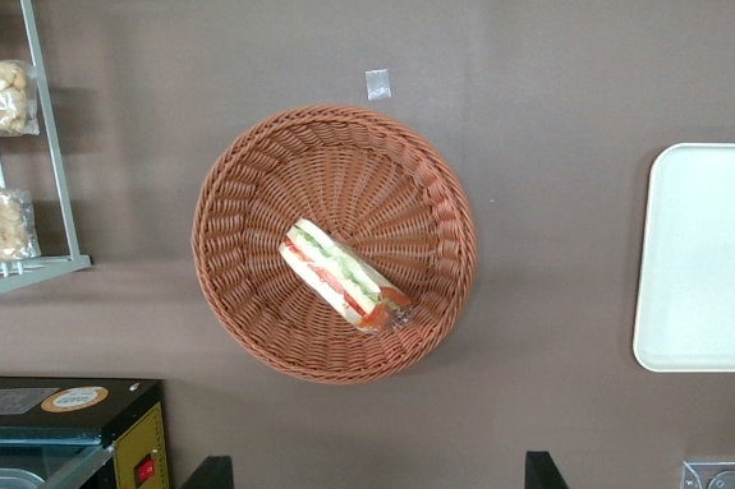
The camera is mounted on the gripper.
Q: If only the left half of the picture were blacked out, would the basket near (256, 195) be mostly blacked out too?
A. no
B. yes
A: B
Q: Mirror this picture across its vertical midline: is the basket near (256, 195) now left or right of centre?
A. left
B. right
A: B
